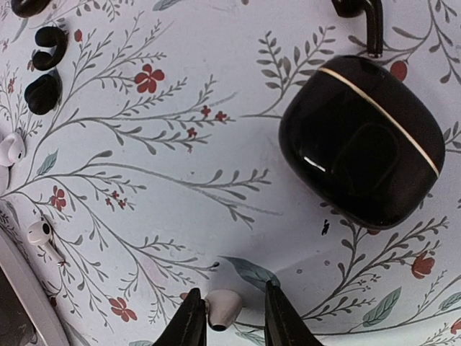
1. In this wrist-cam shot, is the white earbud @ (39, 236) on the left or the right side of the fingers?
In this image, the white earbud @ (39, 236) sits on the gripper's left.
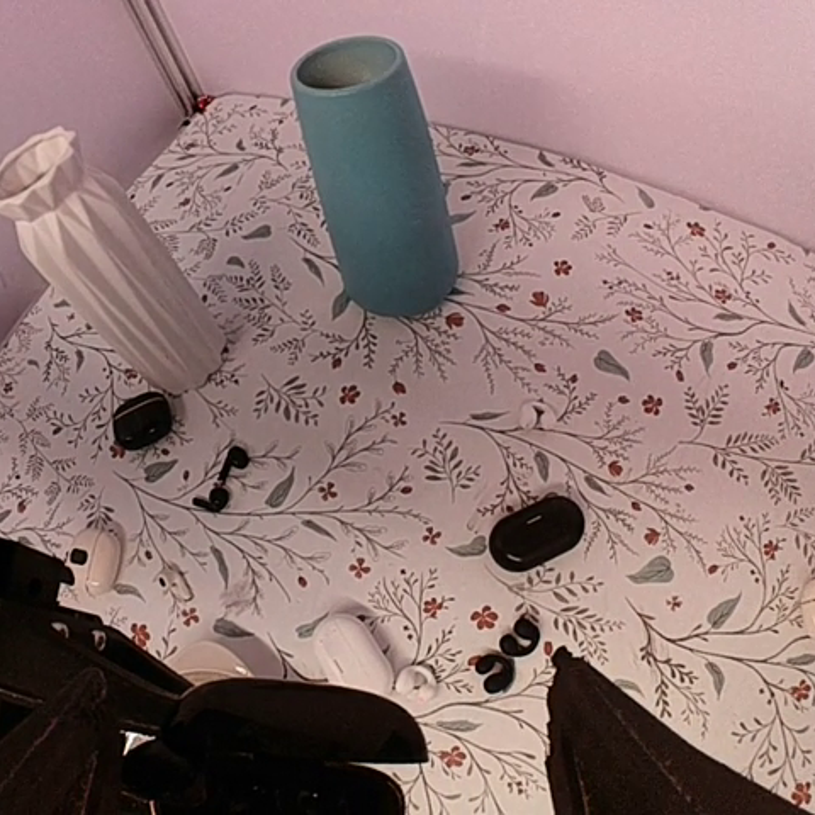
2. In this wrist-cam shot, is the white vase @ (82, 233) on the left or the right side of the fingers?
In this image, the white vase @ (82, 233) sits on the gripper's left.
